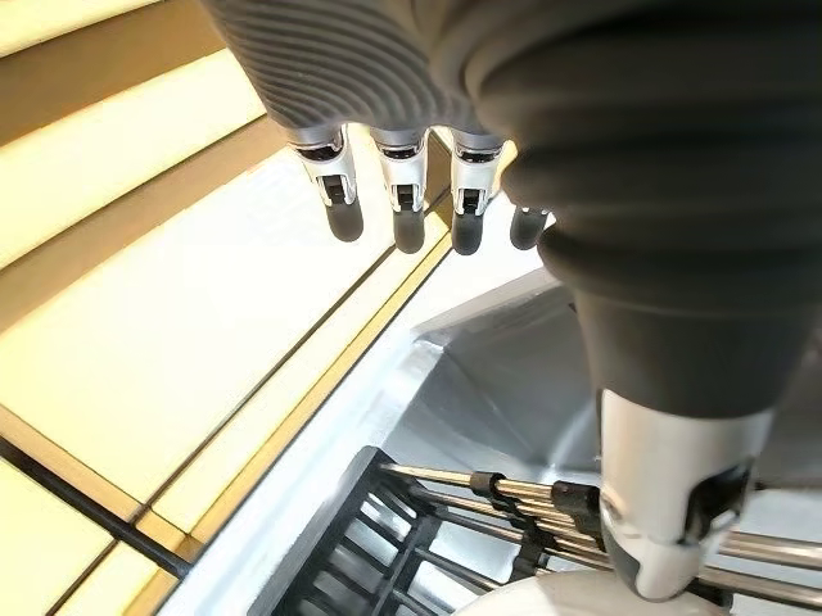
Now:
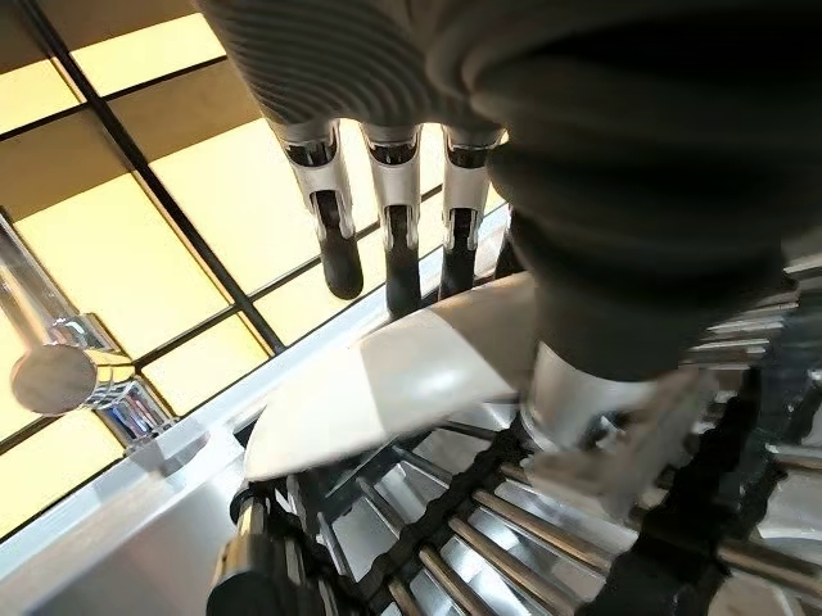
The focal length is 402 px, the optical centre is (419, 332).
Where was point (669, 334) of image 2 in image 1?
on the gripper
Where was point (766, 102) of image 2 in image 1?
on the gripper
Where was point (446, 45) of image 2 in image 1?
on the gripper
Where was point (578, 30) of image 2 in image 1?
on the gripper
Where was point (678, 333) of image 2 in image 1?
on the gripper
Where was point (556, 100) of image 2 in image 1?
on the gripper
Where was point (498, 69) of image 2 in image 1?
on the gripper
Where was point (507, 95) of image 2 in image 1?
on the gripper
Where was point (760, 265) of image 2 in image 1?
on the gripper
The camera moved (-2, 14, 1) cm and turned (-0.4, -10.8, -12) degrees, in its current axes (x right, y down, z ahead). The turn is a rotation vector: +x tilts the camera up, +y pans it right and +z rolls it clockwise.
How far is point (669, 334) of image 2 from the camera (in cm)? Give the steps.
Match in image 1: it moves with the camera, so can't triangulate
Depth by eye ≈ 6.7 cm
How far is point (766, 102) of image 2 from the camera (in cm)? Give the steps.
Match in image 1: it moves with the camera, so can't triangulate
Depth by eye ≈ 4.3 cm
